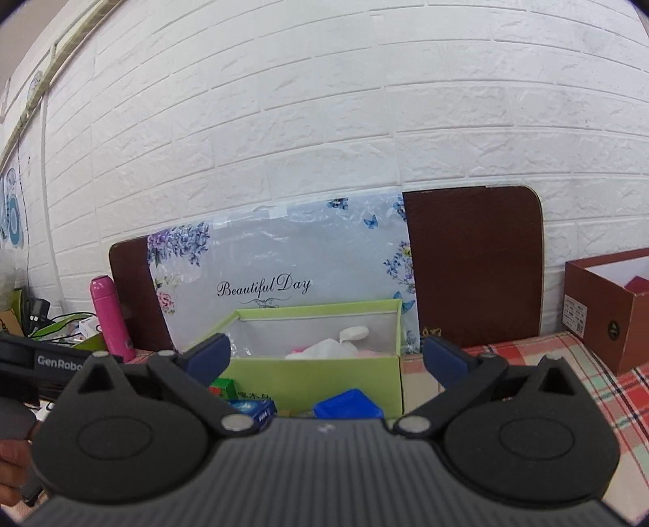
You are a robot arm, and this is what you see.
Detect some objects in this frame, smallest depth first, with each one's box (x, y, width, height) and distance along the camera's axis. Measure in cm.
blue plastic object: [313, 389, 71, 30], 27.4 cm
small green box: [210, 377, 28, 23], 32.6 cm
brown wooden board: [404, 186, 140, 160], 39.5 cm
floral plastic sheet: [148, 189, 271, 164], 43.4 cm
green cardboard box: [213, 299, 190, 119], 49.7 cm
pink thermos bottle: [90, 276, 46, 86], 52.0 cm
brown wooden board: [109, 236, 64, 115], 58.0 cm

